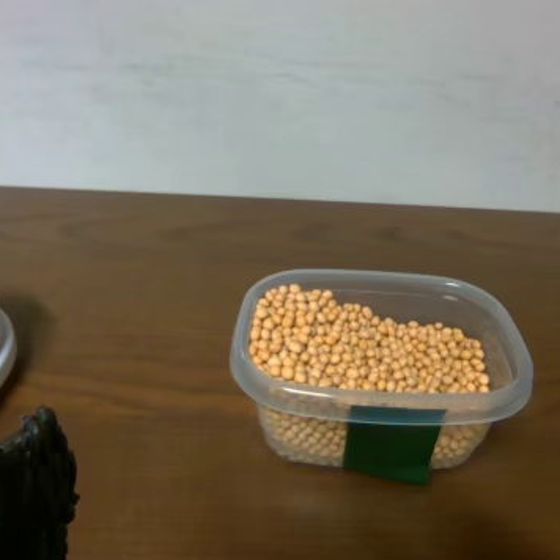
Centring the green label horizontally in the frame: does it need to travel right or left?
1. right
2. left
2
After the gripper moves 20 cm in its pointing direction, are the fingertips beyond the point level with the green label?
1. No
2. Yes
2
